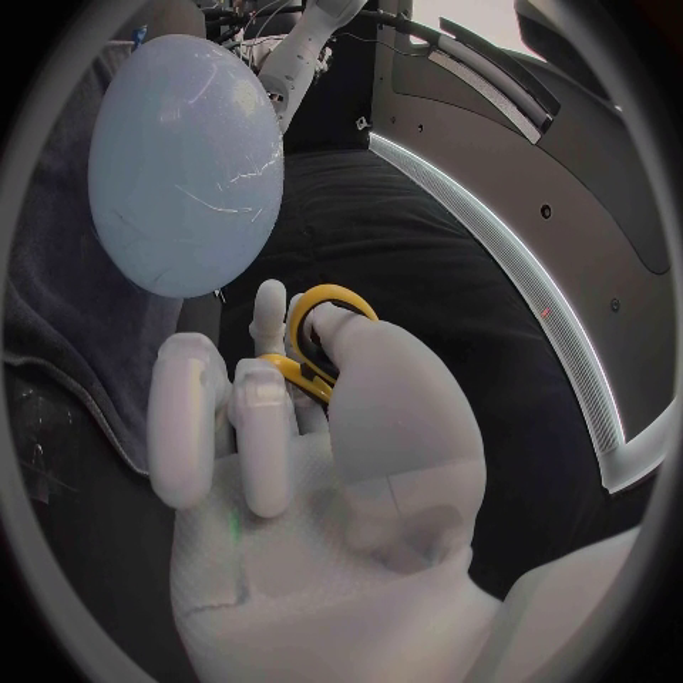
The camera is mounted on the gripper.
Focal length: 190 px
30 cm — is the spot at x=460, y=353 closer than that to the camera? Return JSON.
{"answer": false}
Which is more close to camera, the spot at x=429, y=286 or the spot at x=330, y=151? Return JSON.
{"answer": "spot at x=429, y=286"}
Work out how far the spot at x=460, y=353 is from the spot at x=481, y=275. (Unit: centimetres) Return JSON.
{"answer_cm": 62.8}
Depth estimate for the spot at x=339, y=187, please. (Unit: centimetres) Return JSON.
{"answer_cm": 138.3}
